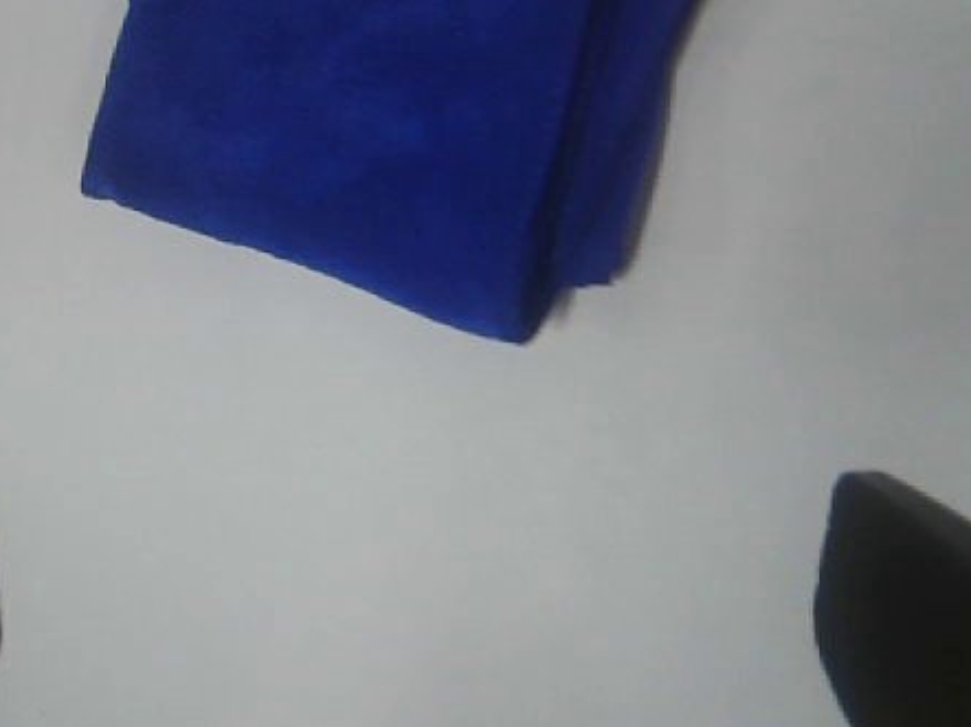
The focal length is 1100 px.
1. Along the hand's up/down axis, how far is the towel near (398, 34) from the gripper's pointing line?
Target offset 1.0 inches up.
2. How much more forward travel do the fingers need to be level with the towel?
8.9 inches along the approach axis.
